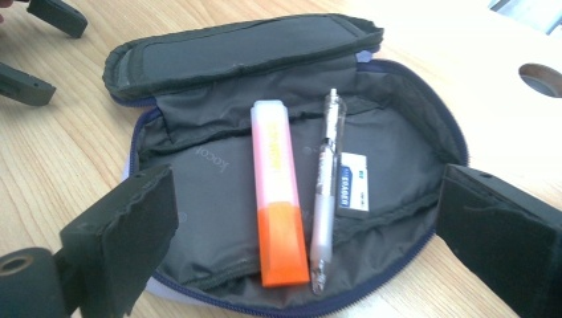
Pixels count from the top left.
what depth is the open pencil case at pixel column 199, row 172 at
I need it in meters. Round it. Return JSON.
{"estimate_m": 0.19}
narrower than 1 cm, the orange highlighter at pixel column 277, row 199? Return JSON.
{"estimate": false}
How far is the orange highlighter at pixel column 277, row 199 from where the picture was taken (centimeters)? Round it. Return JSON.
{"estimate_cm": 16}
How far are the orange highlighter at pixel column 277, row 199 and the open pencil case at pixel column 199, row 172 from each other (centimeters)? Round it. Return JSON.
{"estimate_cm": 6}
